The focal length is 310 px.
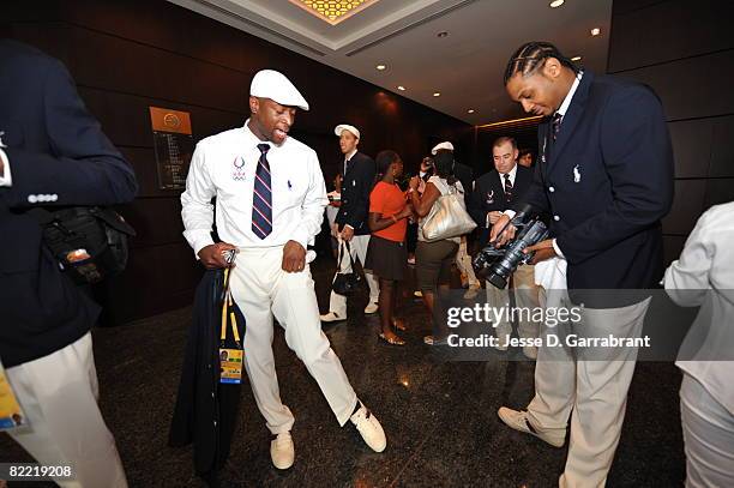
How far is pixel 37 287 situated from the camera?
79 centimetres

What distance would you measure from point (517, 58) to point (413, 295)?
9.97ft

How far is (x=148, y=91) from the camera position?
3330 millimetres

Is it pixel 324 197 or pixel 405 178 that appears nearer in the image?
pixel 324 197

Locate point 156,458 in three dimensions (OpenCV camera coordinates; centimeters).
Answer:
(-109, 111, 160)

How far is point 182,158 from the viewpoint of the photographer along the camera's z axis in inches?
143

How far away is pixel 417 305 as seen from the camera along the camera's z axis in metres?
3.59

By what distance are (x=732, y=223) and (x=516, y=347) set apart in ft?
6.76

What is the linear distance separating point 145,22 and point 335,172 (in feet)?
10.9

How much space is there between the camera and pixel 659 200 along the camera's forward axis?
3.20ft

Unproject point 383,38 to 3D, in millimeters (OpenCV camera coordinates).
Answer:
(239, -3029, 4562)

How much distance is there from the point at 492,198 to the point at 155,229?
353 cm

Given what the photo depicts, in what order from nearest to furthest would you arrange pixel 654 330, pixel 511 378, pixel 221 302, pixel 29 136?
pixel 29 136
pixel 221 302
pixel 511 378
pixel 654 330

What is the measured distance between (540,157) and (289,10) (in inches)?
156

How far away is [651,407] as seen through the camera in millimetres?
1864

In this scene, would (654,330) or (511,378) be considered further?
(654,330)

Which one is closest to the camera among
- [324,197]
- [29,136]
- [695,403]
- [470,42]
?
[29,136]

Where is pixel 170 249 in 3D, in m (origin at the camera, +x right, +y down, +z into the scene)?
(-2.29, 0.07, 3.61)

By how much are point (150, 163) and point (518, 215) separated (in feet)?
12.2

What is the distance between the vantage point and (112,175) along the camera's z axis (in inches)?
33.0

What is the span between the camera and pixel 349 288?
8.55 ft

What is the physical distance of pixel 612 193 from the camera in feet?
3.63
